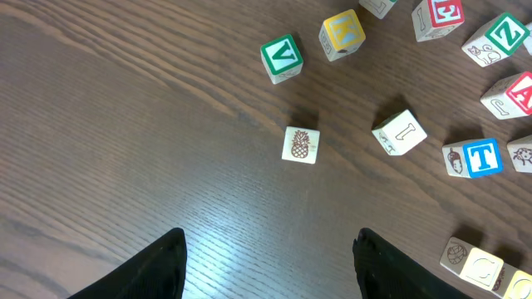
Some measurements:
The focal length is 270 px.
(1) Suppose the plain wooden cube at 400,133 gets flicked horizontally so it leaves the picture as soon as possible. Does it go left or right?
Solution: Right.
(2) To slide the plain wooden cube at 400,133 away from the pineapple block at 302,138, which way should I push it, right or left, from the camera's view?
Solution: Right.
